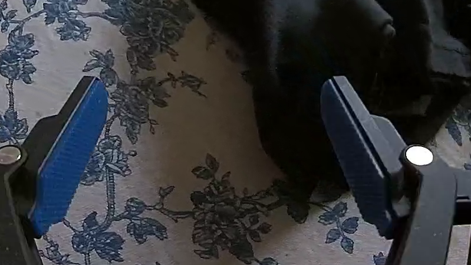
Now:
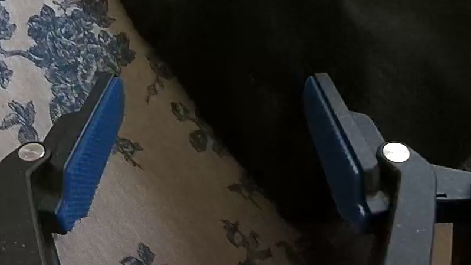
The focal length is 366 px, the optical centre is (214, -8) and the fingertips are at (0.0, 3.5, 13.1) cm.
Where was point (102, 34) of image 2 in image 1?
[166, 0]
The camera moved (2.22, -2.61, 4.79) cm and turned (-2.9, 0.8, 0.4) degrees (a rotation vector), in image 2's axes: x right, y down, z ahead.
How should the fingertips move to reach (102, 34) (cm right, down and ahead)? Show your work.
Match in image 1: (166, 0)
Lens distortion: small
With the camera's turn undone = (166, 0) rotated by (2.9, -0.8, -0.4) degrees = (161, -18)
Parallax in x = 161 − 102 = 59 px
Pixels from centre = 161 − 214 = -53 px
Depth = (focal length × move right − pixels from centre × move ahead) ÷ parallax = (366 × 2.22 − (-53) × 4.79) ÷ 59 = (812.52 − (-253.87)) ÷ 59 = 1066.39 ÷ 59 = 18.1 cm
Right of the camera ≈ -5.8 cm
Down from the camera ≈ 2.2 cm
Offset = (right, down, depth) − fingertips = (-5.8, 2.2, 18.1) − (0.0, 3.5, 13.1) = (-5.8, -1.3, 5.0) cm
Between the fingers? no
